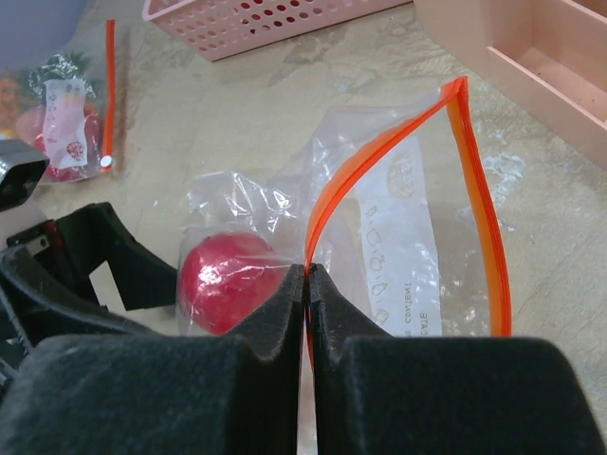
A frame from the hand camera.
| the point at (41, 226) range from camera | 26.7 centimetres. |
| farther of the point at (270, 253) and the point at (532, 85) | The point at (270, 253). |
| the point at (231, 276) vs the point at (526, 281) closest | The point at (526, 281). |
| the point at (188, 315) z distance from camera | 26.6 centimetres. |
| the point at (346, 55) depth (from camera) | 33.5 centimetres. |
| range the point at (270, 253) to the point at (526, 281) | 16.7 centimetres. |
